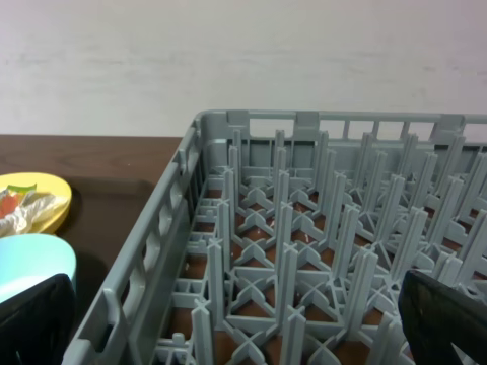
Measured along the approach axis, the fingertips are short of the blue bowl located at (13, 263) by 16.8 cm.
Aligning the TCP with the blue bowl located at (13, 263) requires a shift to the left.
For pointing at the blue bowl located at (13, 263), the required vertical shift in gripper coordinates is down.
